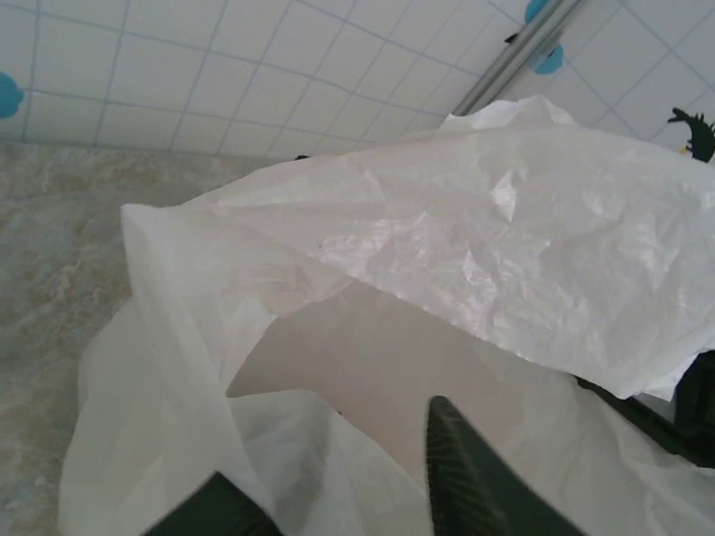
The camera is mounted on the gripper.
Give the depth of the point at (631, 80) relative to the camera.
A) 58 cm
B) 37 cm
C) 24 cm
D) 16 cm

A) 58 cm

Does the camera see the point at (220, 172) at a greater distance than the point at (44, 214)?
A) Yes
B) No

A) Yes

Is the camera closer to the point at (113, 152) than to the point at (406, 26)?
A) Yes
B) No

A) Yes

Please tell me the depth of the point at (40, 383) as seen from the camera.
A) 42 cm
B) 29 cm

B) 29 cm

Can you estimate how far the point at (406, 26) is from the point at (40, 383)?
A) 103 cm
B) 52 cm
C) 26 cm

B) 52 cm

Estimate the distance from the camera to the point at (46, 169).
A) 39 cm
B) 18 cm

A) 39 cm

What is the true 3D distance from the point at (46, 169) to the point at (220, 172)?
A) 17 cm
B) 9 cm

A) 17 cm

